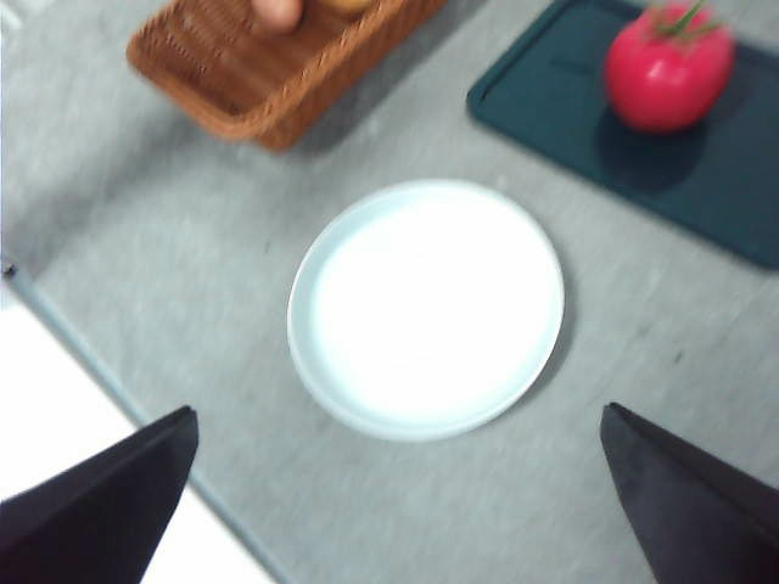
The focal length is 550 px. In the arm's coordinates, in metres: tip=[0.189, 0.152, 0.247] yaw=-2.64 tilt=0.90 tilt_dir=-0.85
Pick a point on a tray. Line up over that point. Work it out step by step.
Tray: pixel (730, 170)
Spot straight below the gripper: (502, 525)
Error right in the image: about 0.170 m
Error up in the image: about 0.215 m
Image right, in the arm's axes = (cos(yaw), sin(yaw)) = (cos(-2.64), sin(-2.64)) = (-0.877, -0.481)
Image up, in the arm's axes = (-sin(yaw), cos(yaw)) = (0.481, -0.877)
Move = error right * image right + error up * image up = 0.170 * (-0.877, -0.481) + 0.215 * (0.481, -0.877) = (-0.046, -0.270) m
New position = tip + move = (0.189, 0.152) + (-0.046, -0.270) = (0.143, -0.118) m
Distance to move = sqrt((-0.046)^2 + (-0.270)^2) = 0.274 m
Lined up to begin with (within 0.02 m)? 0.274 >= 0.02, so no
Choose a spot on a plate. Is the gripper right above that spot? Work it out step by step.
Plate: pixel (426, 307)
Spot straight below the gripper: (502, 525)
Error right in the image: about -0.038 m
Error up in the image: about 0.138 m
Image right, in the arm's axes = (cos(yaw), sin(yaw)) = (cos(-2.64), sin(-2.64)) = (-0.877, -0.481)
Image up, in the arm's axes = (-sin(yaw), cos(yaw)) = (0.481, -0.877)
Move = error right * image right + error up * image up = -0.038 * (-0.877, -0.481) + 0.138 * (0.481, -0.877) = (0.100, -0.103) m
New position = tip + move = (0.189, 0.152) + (0.100, -0.103) = (0.289, 0.049) m
Distance to move = sqrt(0.100^2 + (-0.103)^2) = 0.144 m
Lined up (within 0.02 m)? 0.144 >= 0.02, so no
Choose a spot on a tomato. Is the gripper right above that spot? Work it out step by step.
Tomato: pixel (668, 71)
Spot straight below the gripper: (502, 525)
Error right in the image: about 0.130 m
Error up in the image: about 0.252 m
Image right, in the arm's axes = (cos(yaw), sin(yaw)) = (cos(-2.64), sin(-2.64)) = (-0.877, -0.481)
Image up, in the arm's axes = (-sin(yaw), cos(yaw)) = (0.481, -0.877)
Move = error right * image right + error up * image up = 0.130 * (-0.877, -0.481) + 0.252 * (0.481, -0.877) = (0.007, -0.284) m
New position = tip + move = (0.189, 0.152) + (0.007, -0.284) = (0.196, -0.132) m
Distance to move = sqrt(0.007^2 + (-0.284)^2) = 0.284 m
Lined up (within 0.02 m)? 0.284 >= 0.02, so no
